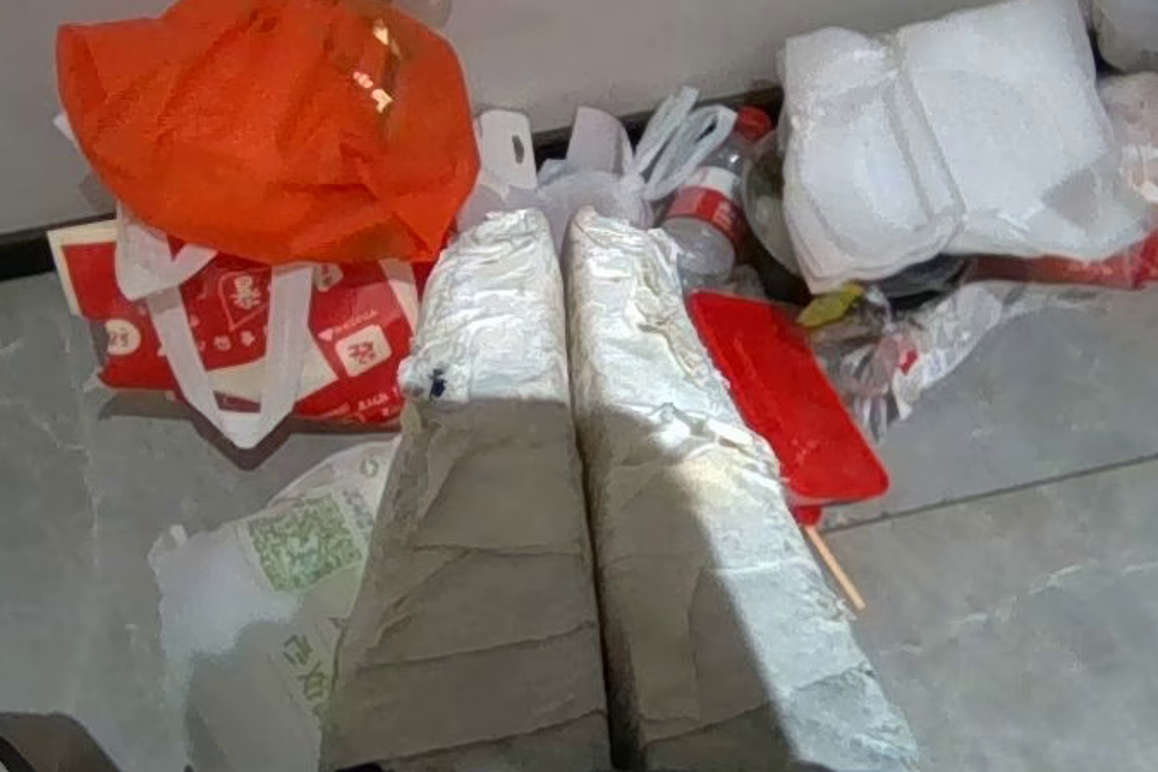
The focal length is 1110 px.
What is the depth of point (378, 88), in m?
0.645
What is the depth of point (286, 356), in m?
0.677
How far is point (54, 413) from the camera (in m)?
0.840
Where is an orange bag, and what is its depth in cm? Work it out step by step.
Position in the image: (268, 107)
Opposite edges: (64, 105), (464, 89)
Span in pixels = sqrt((464 - 64)^2 + (105 - 89)^2) = 400 px
True span ≈ 23.3 cm
Depth = focal length * true span / span in pixels = 1110 * 23.3 / 400 = 64.7 cm
